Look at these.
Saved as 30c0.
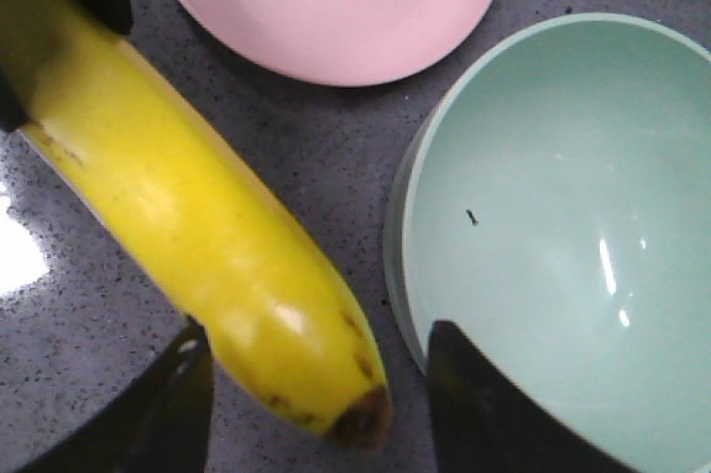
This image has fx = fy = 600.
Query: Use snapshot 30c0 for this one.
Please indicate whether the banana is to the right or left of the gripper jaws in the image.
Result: left
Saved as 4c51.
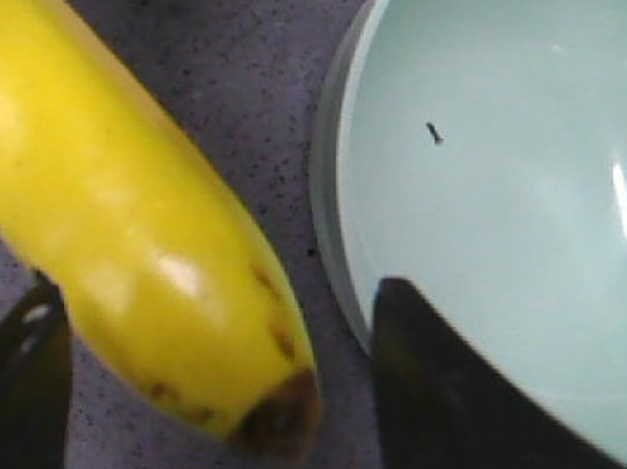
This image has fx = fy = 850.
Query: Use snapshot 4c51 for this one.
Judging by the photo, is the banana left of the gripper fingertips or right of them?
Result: left
